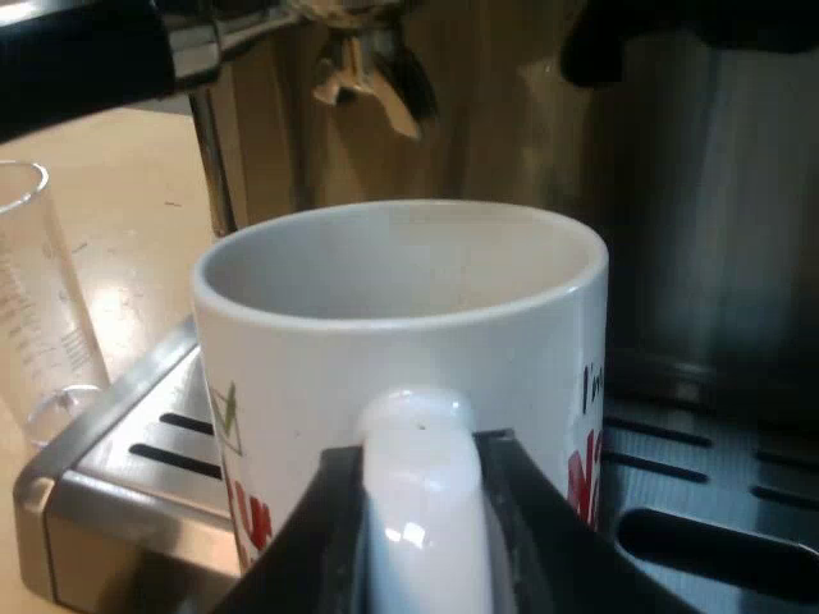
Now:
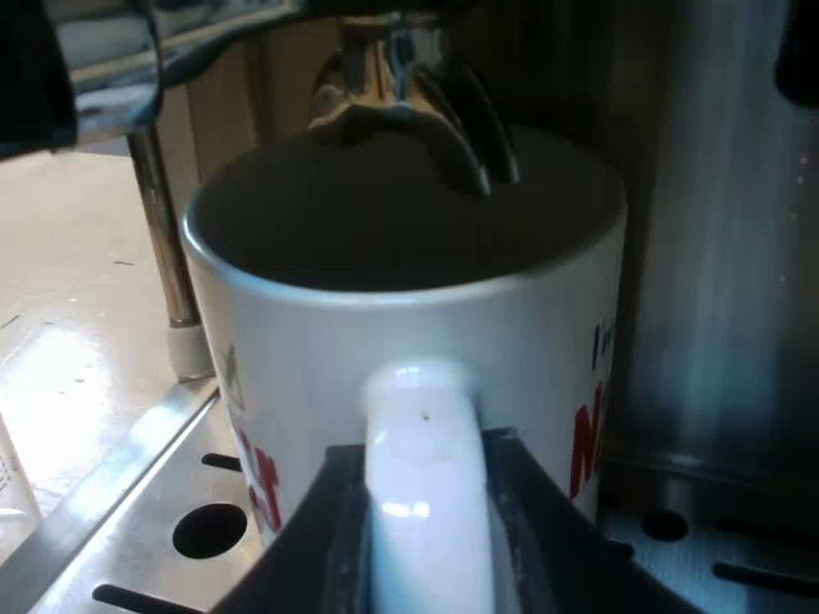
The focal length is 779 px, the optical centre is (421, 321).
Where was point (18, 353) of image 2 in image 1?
[85, 272]
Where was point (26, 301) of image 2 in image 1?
[91, 232]
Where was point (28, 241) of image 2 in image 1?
[92, 184]
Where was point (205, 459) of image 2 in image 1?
hidden
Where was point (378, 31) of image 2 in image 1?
[351, 31]
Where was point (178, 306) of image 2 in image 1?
[219, 222]
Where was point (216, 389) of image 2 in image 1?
hidden
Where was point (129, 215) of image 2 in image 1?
[178, 166]
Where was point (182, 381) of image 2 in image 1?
hidden
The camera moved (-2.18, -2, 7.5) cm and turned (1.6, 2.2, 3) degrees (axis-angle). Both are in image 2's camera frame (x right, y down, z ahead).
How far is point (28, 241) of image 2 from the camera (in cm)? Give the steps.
Match in image 1: (92, 184)
Lens distortion: small
Corrected for the turn = (92, 184) rotated by (-1.6, -2.2, -3) degrees = (51, 223)
Disparity in x = 51 − 28 = 23 px
Pixels from centre = 51 − 421 = -370 px
Depth = (focal length × move right − pixels from centre × move ahead) / disparity = (779 × (-2.18) − (-370) × 7.5) / 23 = (-1698.22 − (-2775)) / 23 = 1076.78 / 23 = 46.8 cm
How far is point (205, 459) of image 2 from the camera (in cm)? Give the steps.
Match in image 1: hidden, so can't triangulate
Depth by eye ≈ 22.8 cm
